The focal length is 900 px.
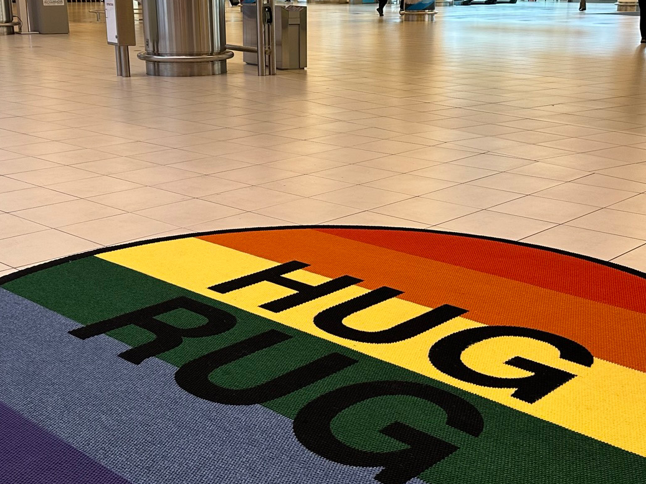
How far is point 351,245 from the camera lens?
12.4 feet

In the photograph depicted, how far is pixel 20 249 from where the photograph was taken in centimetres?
379

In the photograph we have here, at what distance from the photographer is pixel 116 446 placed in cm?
221

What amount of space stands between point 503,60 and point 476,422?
10.5 metres

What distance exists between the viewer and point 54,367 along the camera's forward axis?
265 centimetres

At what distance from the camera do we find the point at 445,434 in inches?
88.9

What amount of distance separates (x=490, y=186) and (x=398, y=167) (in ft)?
2.25

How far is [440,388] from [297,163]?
3.14 meters

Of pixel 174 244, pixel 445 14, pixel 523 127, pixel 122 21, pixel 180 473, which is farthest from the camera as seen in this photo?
pixel 445 14

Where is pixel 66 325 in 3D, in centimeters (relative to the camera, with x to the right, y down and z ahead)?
(-84, 27, 295)

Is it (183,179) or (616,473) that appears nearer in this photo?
(616,473)

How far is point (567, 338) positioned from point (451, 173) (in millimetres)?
2470

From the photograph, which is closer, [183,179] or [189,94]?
[183,179]

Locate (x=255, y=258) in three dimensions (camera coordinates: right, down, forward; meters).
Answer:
(-0.27, 0.07, 3.61)

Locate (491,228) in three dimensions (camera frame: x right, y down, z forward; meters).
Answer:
(0.76, -0.06, 4.08)

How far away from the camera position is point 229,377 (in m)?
2.56

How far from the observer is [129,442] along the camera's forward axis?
7.31 feet

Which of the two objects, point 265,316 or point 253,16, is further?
point 253,16

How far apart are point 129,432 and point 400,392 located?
724 millimetres

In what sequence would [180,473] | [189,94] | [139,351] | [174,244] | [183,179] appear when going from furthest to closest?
[189,94] > [183,179] > [174,244] > [139,351] > [180,473]

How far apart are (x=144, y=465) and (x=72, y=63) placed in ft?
36.1

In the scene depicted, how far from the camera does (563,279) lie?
11.1ft

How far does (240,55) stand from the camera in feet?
44.0
